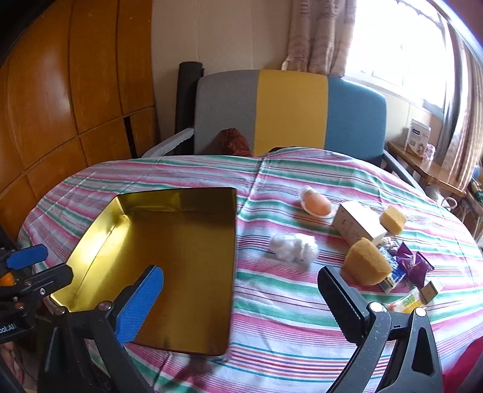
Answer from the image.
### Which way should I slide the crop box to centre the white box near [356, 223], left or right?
right

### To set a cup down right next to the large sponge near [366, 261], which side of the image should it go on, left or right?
right

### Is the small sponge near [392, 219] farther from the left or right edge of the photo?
left

